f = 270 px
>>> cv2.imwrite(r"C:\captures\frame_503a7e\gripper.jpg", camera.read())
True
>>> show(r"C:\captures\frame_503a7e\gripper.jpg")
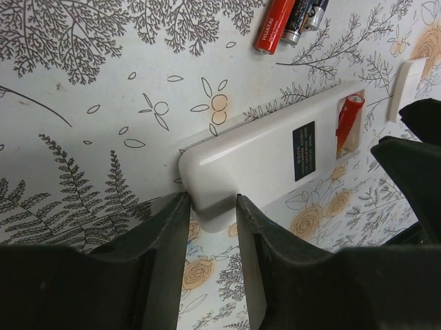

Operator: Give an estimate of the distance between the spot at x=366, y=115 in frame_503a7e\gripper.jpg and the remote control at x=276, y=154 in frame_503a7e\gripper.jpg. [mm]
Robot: 110 millimetres
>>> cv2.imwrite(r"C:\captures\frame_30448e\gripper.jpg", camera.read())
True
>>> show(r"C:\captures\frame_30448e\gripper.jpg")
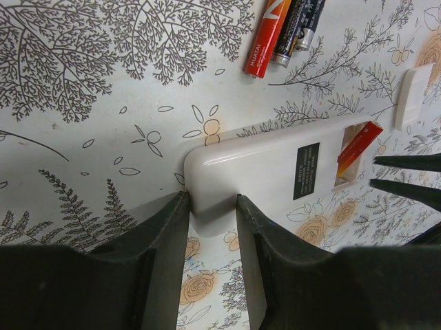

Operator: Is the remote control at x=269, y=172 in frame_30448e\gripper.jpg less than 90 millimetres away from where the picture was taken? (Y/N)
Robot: N
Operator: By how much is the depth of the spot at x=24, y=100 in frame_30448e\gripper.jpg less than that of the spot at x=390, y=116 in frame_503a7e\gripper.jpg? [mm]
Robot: 127 millimetres
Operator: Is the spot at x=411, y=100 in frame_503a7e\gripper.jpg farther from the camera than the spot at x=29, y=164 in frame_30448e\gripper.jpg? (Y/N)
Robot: Y
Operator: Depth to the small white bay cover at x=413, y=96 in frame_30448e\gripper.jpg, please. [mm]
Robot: 211 millimetres
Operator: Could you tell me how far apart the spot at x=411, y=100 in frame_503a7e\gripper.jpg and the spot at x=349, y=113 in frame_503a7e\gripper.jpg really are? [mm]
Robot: 113 millimetres
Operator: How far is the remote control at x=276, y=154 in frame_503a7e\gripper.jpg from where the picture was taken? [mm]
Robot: 152 millimetres
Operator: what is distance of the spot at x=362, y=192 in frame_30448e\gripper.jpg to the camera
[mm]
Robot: 246 millimetres
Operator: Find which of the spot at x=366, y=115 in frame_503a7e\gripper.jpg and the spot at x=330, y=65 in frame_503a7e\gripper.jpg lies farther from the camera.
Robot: the spot at x=366, y=115 in frame_503a7e\gripper.jpg
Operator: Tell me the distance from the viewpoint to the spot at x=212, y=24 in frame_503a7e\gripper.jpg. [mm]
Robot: 122 millimetres
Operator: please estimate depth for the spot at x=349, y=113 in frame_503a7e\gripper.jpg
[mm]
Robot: 167 millimetres
